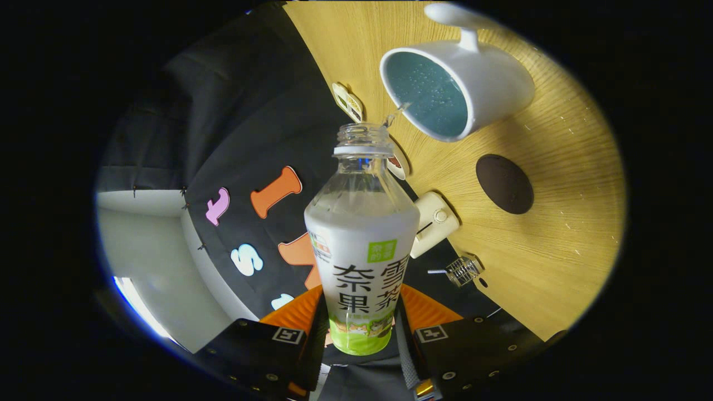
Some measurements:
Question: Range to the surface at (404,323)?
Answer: 8.0 centimeters

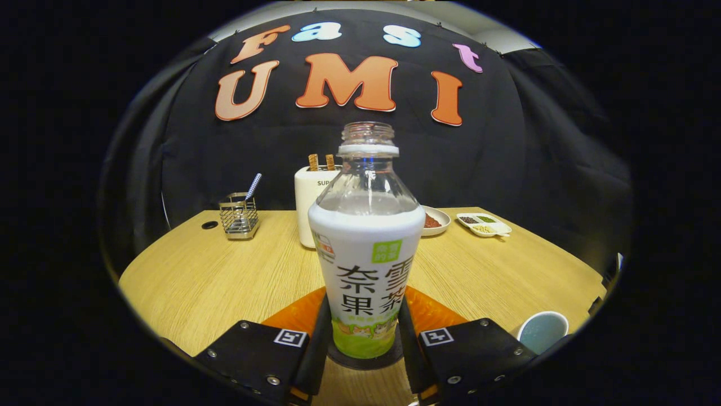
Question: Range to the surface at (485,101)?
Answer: 58.8 centimeters

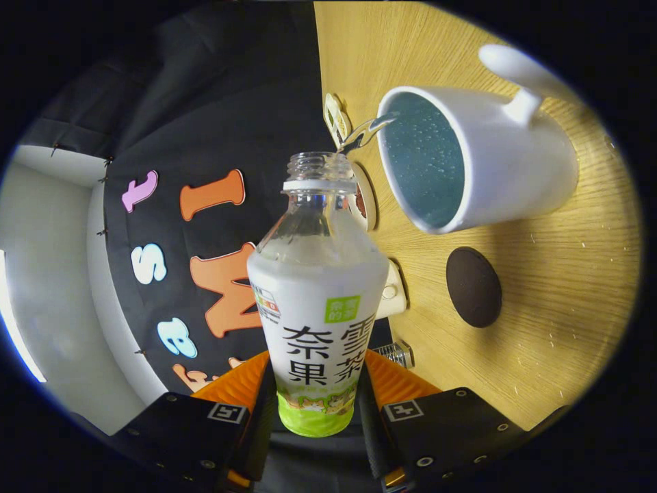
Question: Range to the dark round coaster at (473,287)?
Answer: 18.8 centimeters

